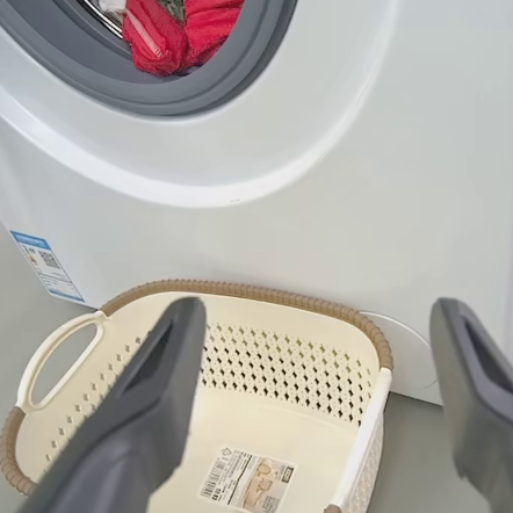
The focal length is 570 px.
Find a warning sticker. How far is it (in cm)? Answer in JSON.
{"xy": [250, 479], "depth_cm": 49.7}
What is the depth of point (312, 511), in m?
0.464
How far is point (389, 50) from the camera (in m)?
0.315
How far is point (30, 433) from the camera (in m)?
0.446
